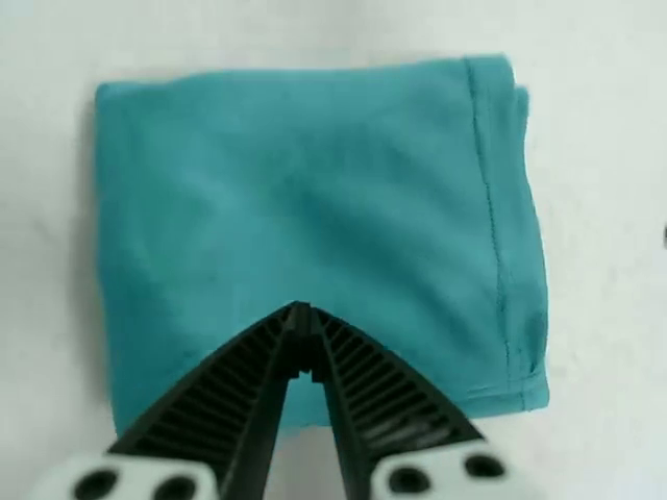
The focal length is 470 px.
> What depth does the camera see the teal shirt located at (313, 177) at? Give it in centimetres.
19.5
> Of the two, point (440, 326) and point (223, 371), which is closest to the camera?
point (223, 371)
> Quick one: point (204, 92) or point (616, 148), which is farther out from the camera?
point (616, 148)
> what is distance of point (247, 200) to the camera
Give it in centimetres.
19.1
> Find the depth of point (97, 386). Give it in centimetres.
17.3
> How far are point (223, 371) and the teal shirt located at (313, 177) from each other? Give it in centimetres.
11.0
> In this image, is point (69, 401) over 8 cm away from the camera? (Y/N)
Y
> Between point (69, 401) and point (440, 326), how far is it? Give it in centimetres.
14.4
